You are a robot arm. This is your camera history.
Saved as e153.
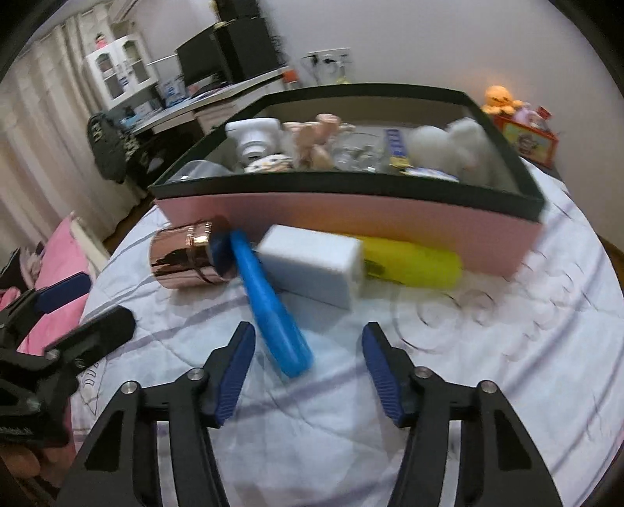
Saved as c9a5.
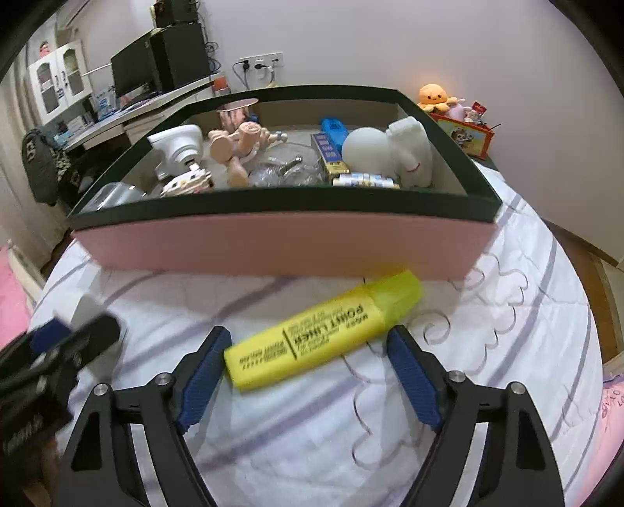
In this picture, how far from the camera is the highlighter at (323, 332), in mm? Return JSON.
{"result_mm": 107}
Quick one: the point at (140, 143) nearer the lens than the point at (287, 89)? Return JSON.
{"result": true}
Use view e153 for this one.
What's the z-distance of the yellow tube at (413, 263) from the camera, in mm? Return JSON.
{"result_mm": 117}
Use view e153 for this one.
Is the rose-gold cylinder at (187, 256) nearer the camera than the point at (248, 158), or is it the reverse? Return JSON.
{"result": "rose-gold cylinder at (187, 256)"}
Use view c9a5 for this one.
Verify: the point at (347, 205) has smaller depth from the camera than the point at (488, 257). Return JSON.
{"result": true}
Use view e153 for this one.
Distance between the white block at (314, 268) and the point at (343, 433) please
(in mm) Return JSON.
{"result_mm": 80}
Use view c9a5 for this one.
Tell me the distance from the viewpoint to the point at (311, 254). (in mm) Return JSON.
{"result_mm": 123}
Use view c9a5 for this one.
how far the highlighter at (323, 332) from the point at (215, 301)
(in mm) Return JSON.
{"result_mm": 66}
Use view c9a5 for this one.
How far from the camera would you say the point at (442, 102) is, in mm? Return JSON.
{"result_mm": 745}
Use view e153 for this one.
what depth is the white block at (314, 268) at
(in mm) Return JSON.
{"result_mm": 112}
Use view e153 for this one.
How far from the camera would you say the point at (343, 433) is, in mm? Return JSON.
{"result_mm": 90}
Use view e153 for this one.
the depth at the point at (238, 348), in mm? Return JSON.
{"result_mm": 94}
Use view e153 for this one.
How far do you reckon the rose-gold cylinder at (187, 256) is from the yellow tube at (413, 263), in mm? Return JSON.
{"result_mm": 130}
